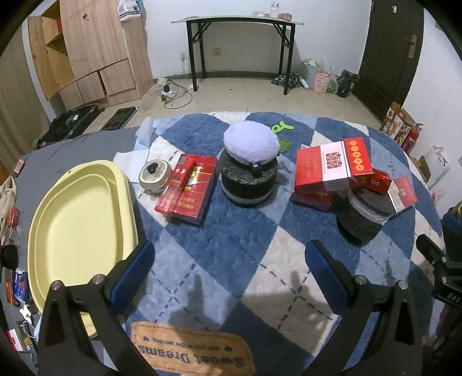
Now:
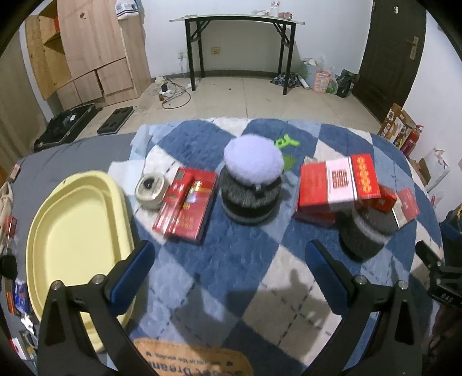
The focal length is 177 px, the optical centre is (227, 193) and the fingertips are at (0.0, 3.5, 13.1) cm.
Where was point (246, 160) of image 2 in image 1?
[244, 142]
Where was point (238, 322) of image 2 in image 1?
[237, 304]
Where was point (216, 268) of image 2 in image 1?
[215, 249]
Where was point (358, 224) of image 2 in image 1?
[354, 204]
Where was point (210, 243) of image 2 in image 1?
[210, 225]
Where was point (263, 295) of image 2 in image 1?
[262, 275]
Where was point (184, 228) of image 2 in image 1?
[185, 208]
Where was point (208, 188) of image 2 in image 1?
[209, 173]
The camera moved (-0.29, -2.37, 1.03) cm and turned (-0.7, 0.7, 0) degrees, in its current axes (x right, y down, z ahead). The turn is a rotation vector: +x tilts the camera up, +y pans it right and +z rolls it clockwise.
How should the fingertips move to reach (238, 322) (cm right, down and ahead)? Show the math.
Same point in image 1: (237, 304)
Lens distortion: too large to triangulate
Depth by eye ≈ 15.8 cm
Right of the camera ≈ 1.2 cm
Down from the camera ≈ 14.4 cm
From the fingertips = (right, down, depth) - fingertips = (1.2, 14.4, 15.8) - (0.0, 3.5, 13.1) = (1.2, 10.9, 2.7) cm
Between the fingers? no
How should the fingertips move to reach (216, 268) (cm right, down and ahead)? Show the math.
Same point in image 1: (215, 249)
Lens distortion: too large to triangulate
Depth by eye ≈ 19.0 cm
Right of the camera ≈ -1.3 cm
Down from the camera ≈ 8.7 cm
From the fingertips = (right, down, depth) - fingertips = (-1.3, 8.7, 19.0) - (0.0, 3.5, 13.1) = (-1.3, 5.2, 5.9) cm
Between the fingers? no
